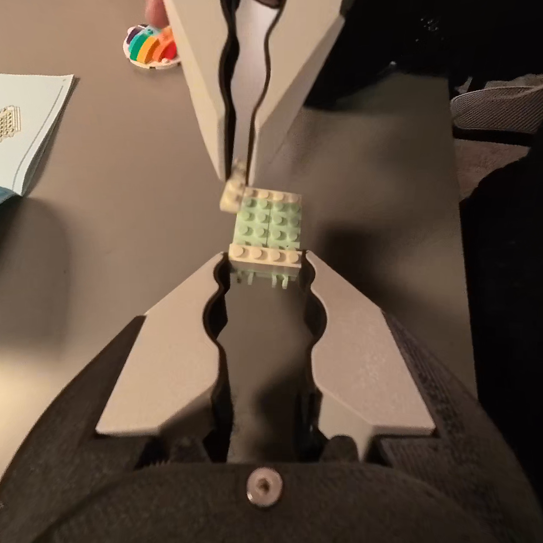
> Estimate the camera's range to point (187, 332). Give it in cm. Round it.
Roughly 9 centimetres
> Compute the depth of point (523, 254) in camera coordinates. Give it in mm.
Roughly 157 millimetres
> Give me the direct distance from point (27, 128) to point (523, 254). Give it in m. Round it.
Roughly 0.33 metres
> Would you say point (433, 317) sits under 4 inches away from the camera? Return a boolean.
False
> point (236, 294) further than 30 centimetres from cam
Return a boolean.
False
